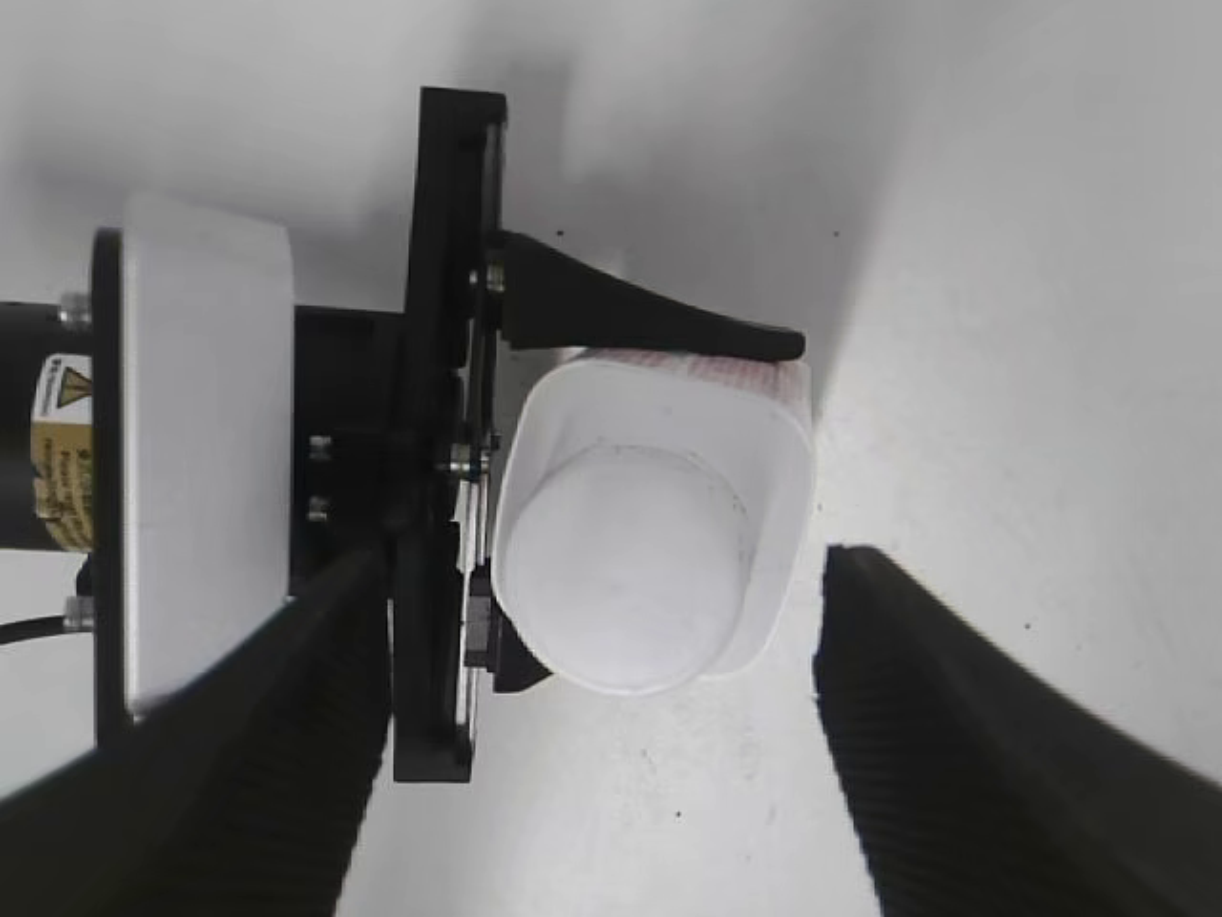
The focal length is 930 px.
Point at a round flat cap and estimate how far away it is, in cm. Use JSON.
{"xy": [631, 545], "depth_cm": 14.6}
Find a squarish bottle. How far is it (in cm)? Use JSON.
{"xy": [755, 430], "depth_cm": 16.7}
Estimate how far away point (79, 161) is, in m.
0.297
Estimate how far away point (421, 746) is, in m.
0.225
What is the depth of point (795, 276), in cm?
25.7
